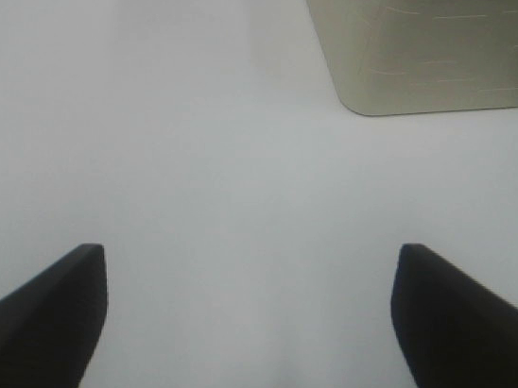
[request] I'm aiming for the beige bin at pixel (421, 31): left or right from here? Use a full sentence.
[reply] With the gripper as reference, the beige bin at pixel (421, 31) sits to the right.
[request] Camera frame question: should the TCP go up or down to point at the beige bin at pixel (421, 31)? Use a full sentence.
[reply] In the camera picture, the vertical way to aim at the beige bin at pixel (421, 31) is up.
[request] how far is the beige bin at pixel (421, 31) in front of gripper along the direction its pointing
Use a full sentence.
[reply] The axial distance from the jaws to the beige bin at pixel (421, 31) is 27.2 cm.
